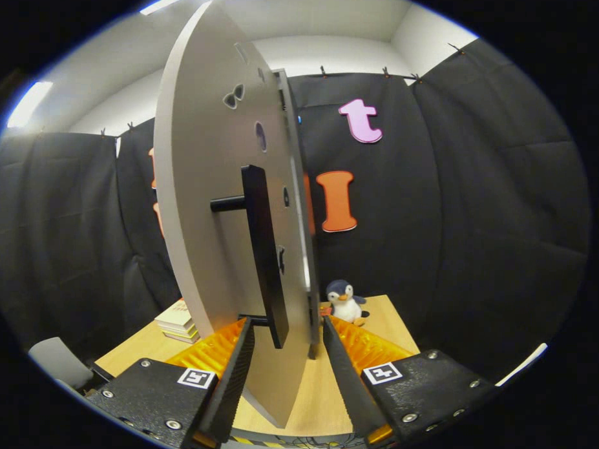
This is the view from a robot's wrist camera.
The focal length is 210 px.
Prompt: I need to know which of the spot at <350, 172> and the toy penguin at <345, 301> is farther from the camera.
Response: The spot at <350, 172>.

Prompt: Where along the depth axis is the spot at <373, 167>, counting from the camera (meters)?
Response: ~0.859 meters.

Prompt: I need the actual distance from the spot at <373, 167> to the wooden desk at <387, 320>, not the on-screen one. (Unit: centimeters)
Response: ~72.6 centimeters.

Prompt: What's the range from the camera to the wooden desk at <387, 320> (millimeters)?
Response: ~682 millimeters.

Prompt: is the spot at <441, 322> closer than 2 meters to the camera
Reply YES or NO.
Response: YES.

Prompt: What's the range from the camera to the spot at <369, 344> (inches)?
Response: ~3.7 inches.

